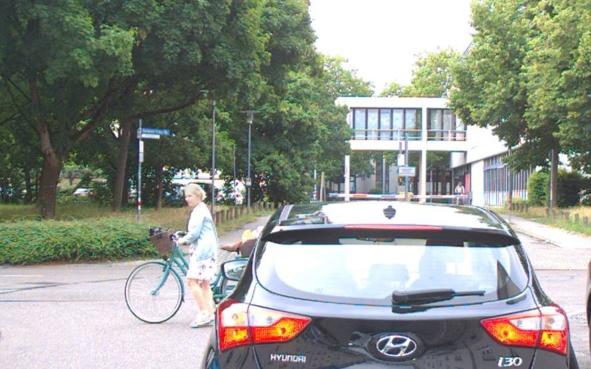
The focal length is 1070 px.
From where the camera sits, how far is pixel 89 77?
1075 inches

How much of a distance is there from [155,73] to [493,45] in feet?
74.5

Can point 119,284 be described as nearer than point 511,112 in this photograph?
Yes

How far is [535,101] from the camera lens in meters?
45.2

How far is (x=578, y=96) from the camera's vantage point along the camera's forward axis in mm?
41830

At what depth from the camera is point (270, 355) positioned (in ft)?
15.2

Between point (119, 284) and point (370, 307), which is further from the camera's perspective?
point (119, 284)

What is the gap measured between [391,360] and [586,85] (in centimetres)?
3914

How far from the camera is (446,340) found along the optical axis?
4355mm

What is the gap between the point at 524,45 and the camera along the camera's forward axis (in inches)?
1900

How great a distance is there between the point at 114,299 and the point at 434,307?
39.4 feet

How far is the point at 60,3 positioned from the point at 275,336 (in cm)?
2325

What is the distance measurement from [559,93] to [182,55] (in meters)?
19.1

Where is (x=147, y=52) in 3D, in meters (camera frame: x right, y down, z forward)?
(-3.97, -3.40, 29.17)

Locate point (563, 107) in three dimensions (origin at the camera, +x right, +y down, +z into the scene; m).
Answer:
(10.84, -2.96, 42.69)

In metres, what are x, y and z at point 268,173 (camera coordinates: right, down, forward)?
(-1.39, -0.54, 56.52)

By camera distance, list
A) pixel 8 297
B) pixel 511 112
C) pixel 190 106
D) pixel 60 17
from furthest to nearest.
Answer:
1. pixel 511 112
2. pixel 190 106
3. pixel 60 17
4. pixel 8 297

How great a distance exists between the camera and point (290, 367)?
434 cm

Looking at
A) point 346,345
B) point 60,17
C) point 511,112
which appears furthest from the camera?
point 511,112

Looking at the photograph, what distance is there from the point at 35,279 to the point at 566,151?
37.3 meters

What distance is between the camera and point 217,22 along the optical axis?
1169 inches

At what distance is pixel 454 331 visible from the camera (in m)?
4.37

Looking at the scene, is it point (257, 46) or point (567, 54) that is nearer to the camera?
point (257, 46)
